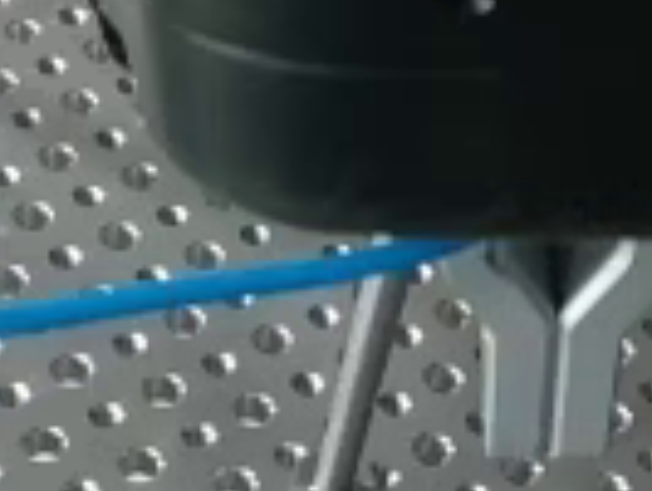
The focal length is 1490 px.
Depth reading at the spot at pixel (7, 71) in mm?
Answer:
386
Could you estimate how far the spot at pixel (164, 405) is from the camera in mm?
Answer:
325
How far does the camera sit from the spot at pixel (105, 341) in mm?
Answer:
335
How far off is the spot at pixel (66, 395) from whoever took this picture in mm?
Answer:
324
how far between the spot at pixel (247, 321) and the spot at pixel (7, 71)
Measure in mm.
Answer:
97
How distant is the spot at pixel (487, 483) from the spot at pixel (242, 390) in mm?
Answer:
58
